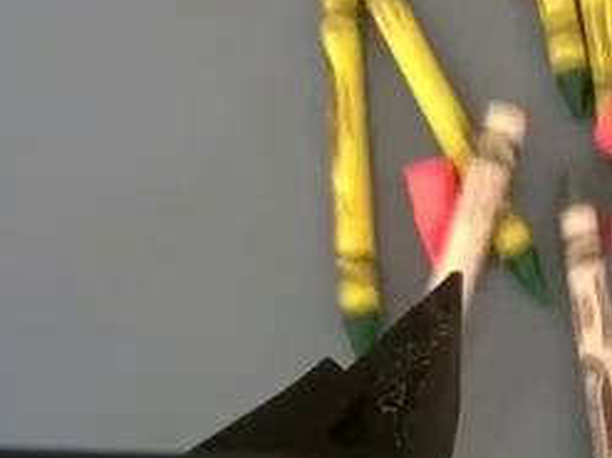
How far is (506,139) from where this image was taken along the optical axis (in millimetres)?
164

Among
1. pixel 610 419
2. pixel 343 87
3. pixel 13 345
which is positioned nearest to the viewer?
pixel 610 419

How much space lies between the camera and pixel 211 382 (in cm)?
19.2

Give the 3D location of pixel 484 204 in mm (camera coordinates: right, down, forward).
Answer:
(37, -5, 165)

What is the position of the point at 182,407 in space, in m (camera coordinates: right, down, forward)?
(-0.026, 0.040, 0.193)

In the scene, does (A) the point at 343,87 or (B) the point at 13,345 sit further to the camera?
(B) the point at 13,345

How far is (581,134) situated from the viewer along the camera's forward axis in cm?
17.5

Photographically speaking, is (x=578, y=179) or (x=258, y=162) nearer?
(x=578, y=179)

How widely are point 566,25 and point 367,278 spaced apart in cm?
7.2

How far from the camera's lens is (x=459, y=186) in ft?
0.574

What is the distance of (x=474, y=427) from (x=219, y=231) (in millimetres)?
73

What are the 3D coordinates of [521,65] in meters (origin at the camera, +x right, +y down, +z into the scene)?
(0.050, -0.038, 0.180)

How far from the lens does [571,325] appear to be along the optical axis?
171 millimetres

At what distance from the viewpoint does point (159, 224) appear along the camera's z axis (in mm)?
200

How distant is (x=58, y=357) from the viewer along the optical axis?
0.202m

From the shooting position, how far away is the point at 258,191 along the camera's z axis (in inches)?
7.63

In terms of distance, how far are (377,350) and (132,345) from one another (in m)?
0.129

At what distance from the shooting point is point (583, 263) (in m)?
0.165

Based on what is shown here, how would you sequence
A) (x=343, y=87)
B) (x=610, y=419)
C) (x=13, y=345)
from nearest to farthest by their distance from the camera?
(x=610, y=419) < (x=343, y=87) < (x=13, y=345)

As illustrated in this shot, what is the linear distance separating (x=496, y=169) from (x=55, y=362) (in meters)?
0.112

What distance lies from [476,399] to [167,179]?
0.089m

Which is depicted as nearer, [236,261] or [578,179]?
[578,179]

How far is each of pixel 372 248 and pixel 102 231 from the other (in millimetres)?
66
